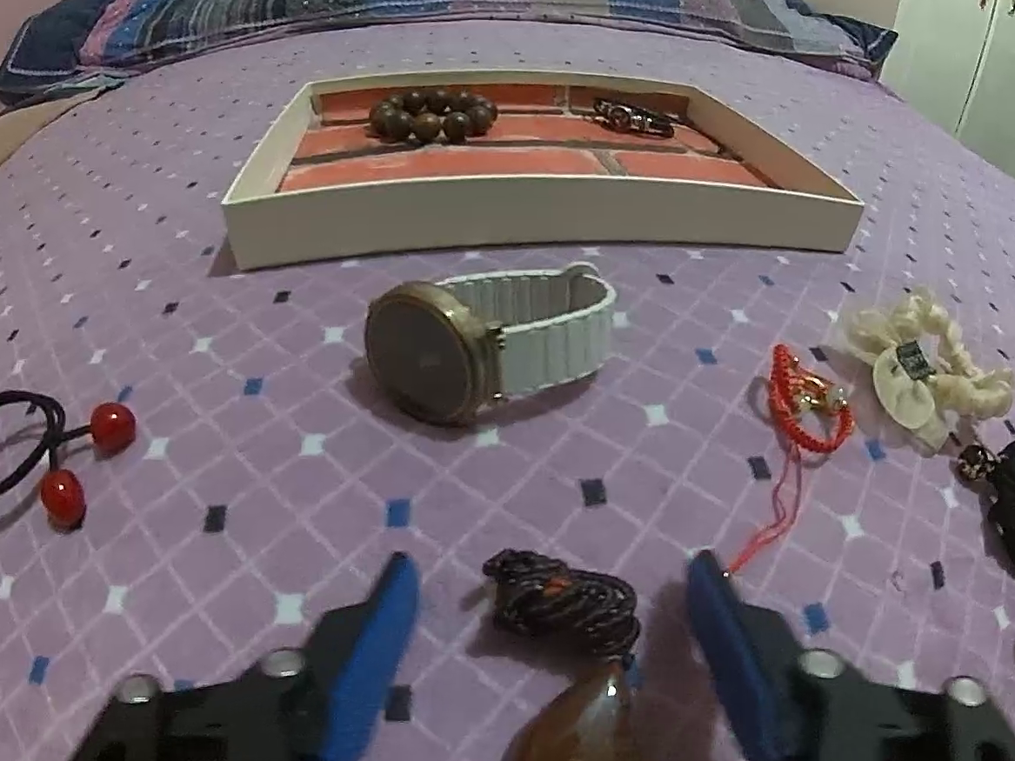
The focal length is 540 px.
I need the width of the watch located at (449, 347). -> ~7.5 centimetres.
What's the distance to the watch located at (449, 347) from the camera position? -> ~14.1 centimetres.
